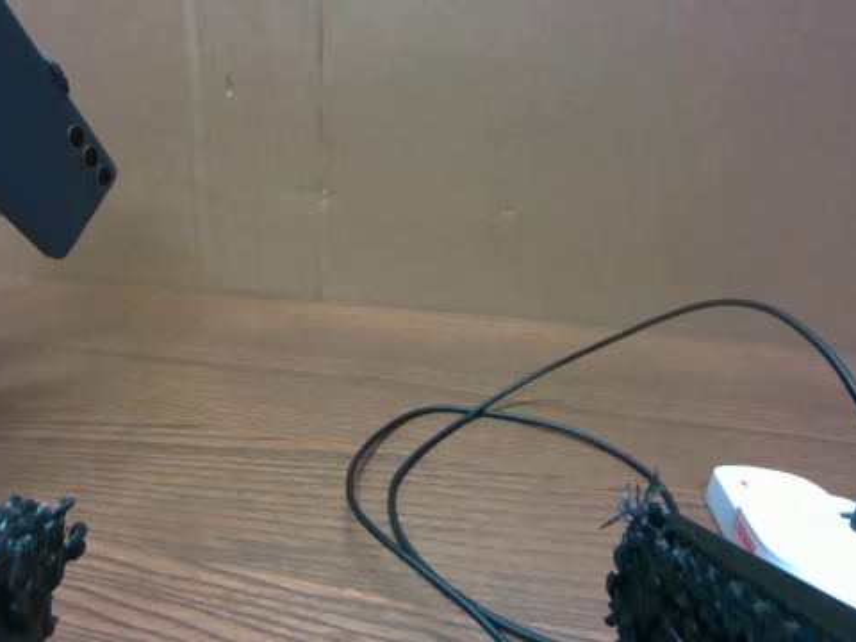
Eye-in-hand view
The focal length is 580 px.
how far sideways is the white adapter at pixel <776, 514> from the tool tip
right 21.6 cm
How much more forward travel do the fingers need to be level with the white adapter at pixel <776, 514>?
15.1 cm
